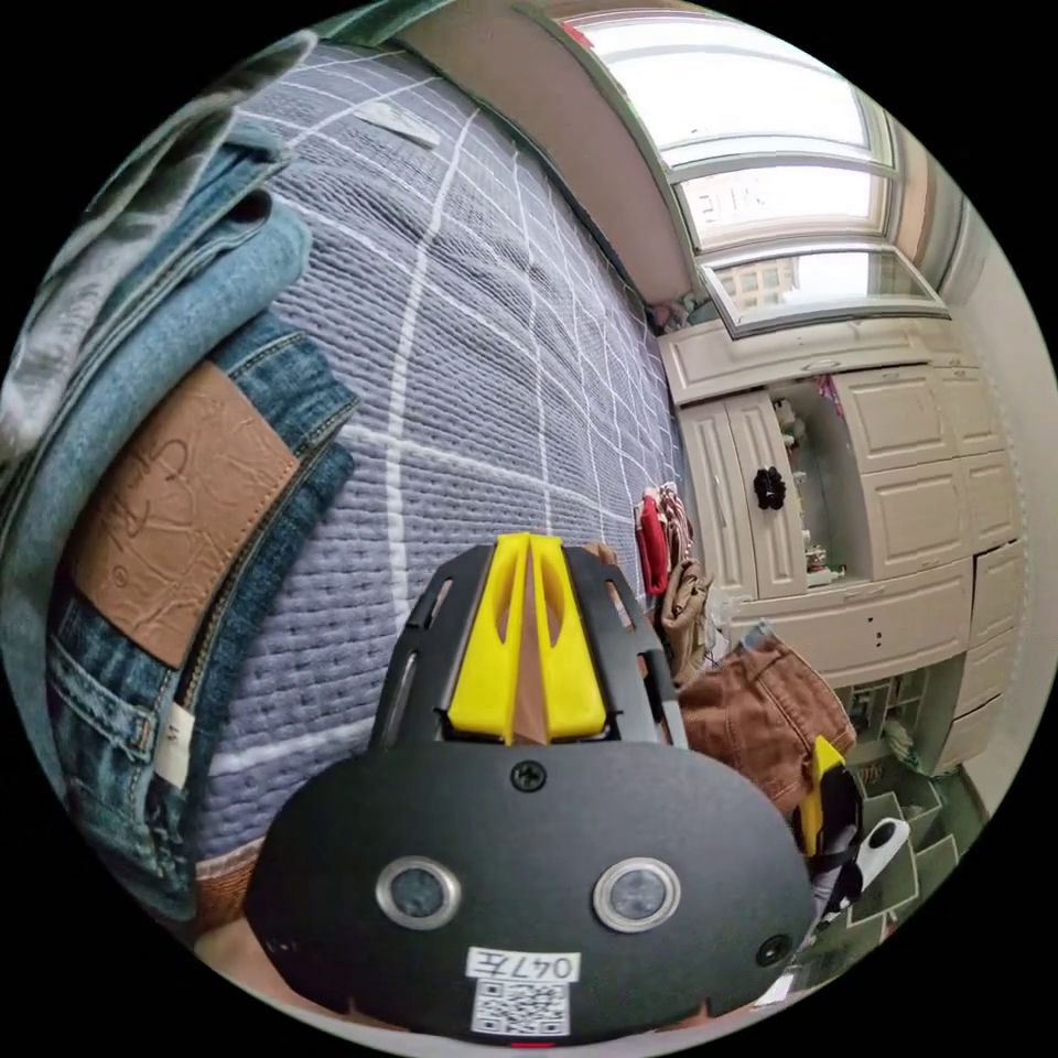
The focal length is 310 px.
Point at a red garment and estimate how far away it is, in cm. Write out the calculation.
Position in the image: (651, 541)
Opposite edges: (644, 497), (661, 594)
Apparent size = √((661 − 644)² + (594 − 497)²) = 98 px
Physical size ≈ 38.5 cm
Depth = focal length × physical size ÷ apparent size = 310 × 38.5 ÷ 98 = 121.8 cm
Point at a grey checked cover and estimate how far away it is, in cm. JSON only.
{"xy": [505, 376], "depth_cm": 50.3}
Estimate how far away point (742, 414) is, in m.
2.097
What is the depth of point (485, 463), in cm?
43.7
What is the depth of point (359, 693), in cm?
22.7
